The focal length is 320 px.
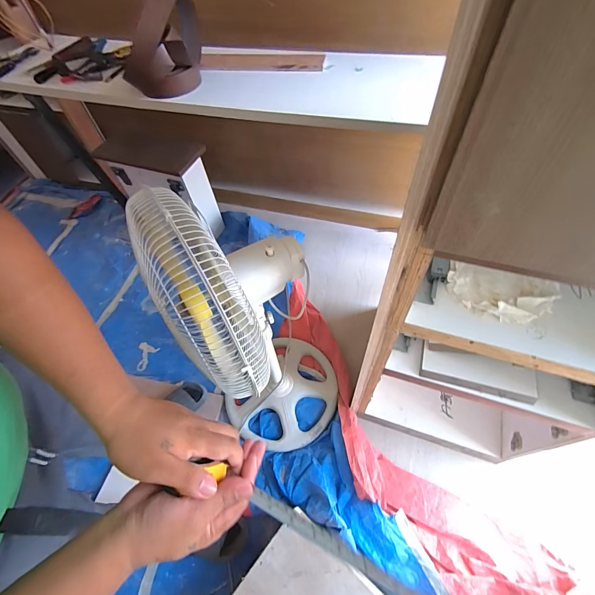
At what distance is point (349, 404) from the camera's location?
1.093 m

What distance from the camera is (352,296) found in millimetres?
1450

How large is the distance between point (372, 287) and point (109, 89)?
1189 millimetres

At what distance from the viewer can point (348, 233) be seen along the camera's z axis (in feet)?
5.343

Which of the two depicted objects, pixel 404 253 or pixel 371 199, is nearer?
pixel 404 253

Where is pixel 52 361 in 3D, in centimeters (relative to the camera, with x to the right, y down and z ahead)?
(-22.8, 6.0, 29.9)

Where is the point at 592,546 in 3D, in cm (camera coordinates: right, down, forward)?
(87.0, 73.5, 94.5)

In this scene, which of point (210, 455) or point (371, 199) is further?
point (371, 199)

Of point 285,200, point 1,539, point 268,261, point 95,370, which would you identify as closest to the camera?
point 95,370

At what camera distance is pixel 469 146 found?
27.0 cm

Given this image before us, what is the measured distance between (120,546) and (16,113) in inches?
83.80

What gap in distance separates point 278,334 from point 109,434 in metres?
1.019

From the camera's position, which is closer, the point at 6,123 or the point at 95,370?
the point at 95,370

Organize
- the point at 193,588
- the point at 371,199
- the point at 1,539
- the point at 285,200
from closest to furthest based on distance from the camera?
the point at 1,539 → the point at 193,588 → the point at 371,199 → the point at 285,200

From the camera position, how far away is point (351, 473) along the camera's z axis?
96.6 centimetres

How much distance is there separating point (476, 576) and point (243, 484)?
3.131ft

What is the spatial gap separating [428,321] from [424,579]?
2.541 feet

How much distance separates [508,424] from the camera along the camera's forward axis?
3.074 ft

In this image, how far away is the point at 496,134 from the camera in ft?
0.838

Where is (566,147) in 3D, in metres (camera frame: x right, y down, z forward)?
(0.209, -0.116, 0.249)

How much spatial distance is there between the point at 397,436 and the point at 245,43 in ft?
4.893

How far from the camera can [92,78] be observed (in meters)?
1.060

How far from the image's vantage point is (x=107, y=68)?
3.537 feet
